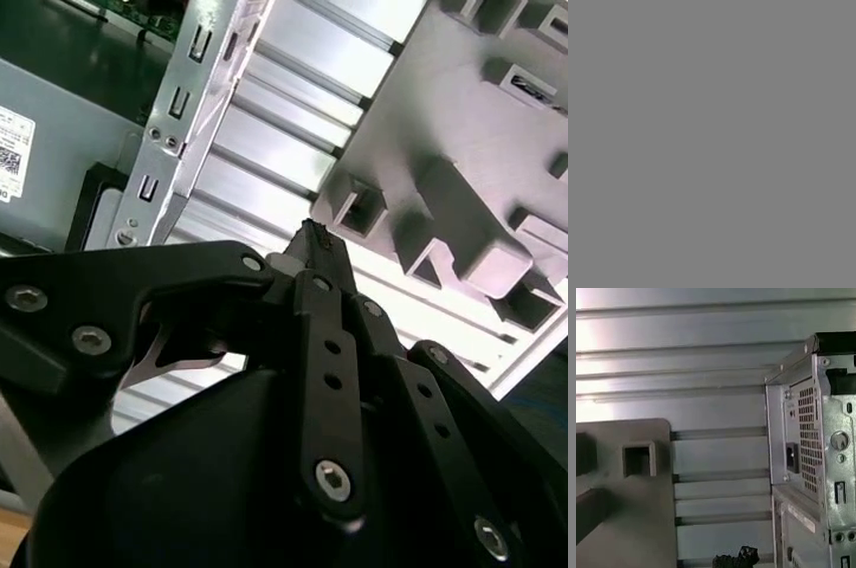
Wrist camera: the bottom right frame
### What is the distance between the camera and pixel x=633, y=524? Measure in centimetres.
It's roughly 36.5 centimetres from the lens.

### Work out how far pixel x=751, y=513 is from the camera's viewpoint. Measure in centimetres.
37.6 centimetres.

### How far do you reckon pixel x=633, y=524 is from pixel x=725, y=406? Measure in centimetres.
approx 13.8 centimetres

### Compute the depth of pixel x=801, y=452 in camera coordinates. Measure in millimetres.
Estimated at 311 millimetres.

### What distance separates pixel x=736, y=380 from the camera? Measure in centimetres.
Somewhere near 37.5 centimetres.

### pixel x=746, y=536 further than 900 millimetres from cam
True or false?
false

